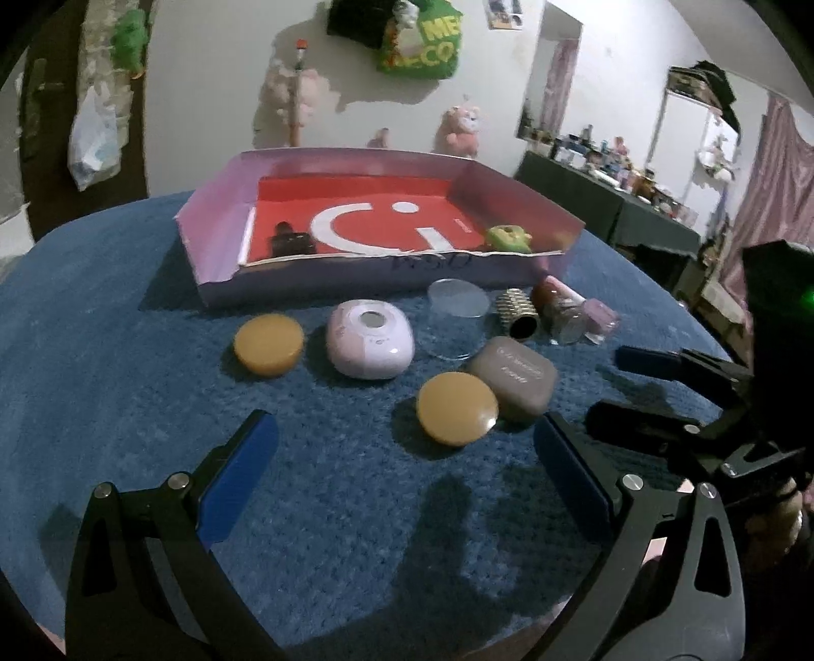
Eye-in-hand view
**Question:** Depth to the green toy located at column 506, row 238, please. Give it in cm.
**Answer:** ~27.0 cm.

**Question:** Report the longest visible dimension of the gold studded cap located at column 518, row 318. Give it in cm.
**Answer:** ~3.7 cm.

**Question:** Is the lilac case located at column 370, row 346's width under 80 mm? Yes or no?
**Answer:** Yes.

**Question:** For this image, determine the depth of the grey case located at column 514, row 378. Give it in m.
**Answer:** ~0.155 m.

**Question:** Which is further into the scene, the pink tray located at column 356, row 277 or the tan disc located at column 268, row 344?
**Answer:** The pink tray.

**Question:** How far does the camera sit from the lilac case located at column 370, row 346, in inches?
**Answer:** ~6.0 in.

